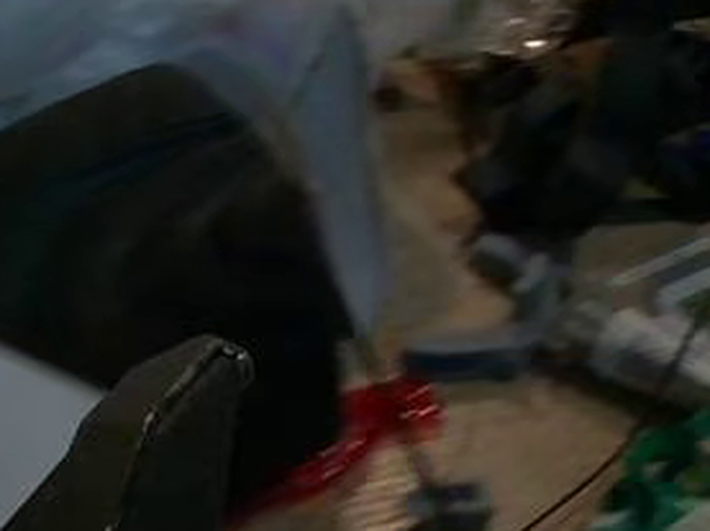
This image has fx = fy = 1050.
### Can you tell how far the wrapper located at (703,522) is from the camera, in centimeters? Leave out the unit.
20.4

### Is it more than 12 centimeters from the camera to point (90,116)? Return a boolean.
True

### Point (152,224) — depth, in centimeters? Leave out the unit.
24.2

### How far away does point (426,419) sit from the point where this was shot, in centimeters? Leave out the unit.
26.5

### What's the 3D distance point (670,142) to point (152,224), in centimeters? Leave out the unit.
19.9

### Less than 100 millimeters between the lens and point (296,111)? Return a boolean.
False

